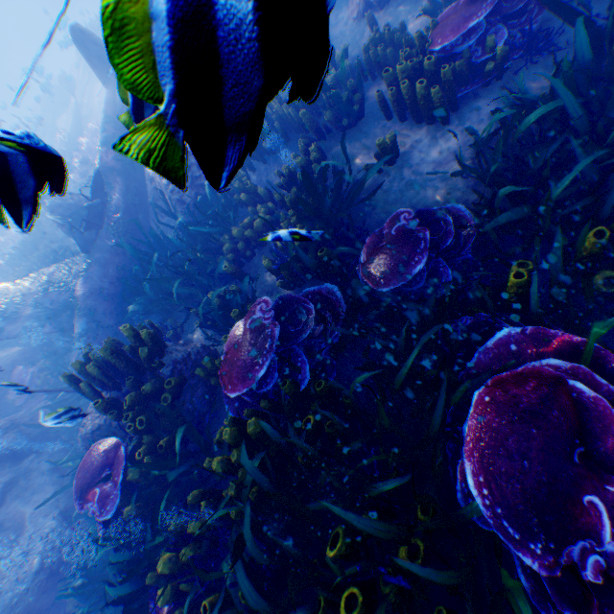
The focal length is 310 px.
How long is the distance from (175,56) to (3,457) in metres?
10.5

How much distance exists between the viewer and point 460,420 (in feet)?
7.94

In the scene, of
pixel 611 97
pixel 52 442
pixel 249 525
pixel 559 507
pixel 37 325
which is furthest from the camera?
pixel 37 325

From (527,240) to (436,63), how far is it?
3090mm

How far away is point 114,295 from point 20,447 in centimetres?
467

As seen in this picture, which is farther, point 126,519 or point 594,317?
point 126,519

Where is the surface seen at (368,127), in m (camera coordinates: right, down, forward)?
(1.10, -3.21, 5.48)

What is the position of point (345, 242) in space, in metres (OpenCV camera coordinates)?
(0.59, -0.99, 4.69)

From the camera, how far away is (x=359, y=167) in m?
5.25

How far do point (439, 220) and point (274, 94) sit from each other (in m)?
3.03

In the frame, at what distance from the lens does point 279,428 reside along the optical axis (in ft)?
10.3

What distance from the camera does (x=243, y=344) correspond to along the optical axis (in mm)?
3451

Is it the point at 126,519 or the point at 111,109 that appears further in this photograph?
the point at 111,109

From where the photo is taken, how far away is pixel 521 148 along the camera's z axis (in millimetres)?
3672

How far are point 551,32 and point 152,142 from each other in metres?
5.33

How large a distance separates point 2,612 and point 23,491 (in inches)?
89.2

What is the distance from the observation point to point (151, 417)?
413 cm

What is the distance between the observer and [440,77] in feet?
13.5

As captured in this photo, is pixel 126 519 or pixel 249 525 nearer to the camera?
pixel 249 525

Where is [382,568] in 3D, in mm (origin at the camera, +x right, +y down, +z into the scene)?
(492, 1706, 2004)

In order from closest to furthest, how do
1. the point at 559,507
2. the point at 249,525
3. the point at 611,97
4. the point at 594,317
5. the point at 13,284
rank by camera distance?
the point at 559,507 < the point at 249,525 < the point at 594,317 < the point at 611,97 < the point at 13,284

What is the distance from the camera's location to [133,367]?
4418mm

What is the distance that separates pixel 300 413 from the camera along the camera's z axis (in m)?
3.38
